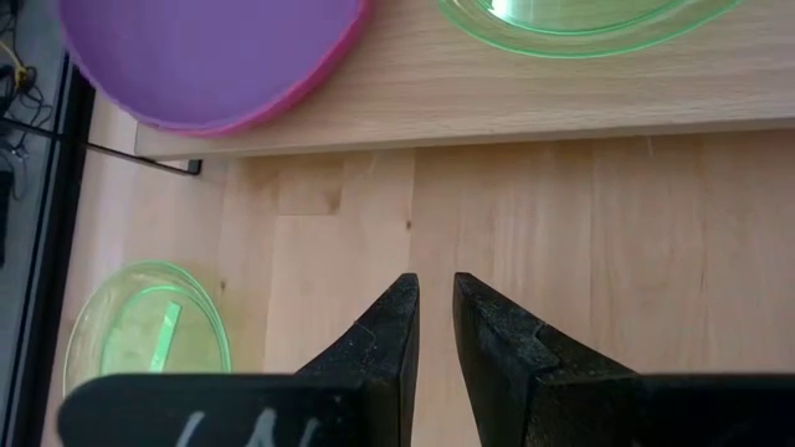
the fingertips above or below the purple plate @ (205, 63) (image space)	below
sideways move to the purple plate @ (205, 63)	left: 12 cm
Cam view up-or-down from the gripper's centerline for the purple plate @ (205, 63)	up
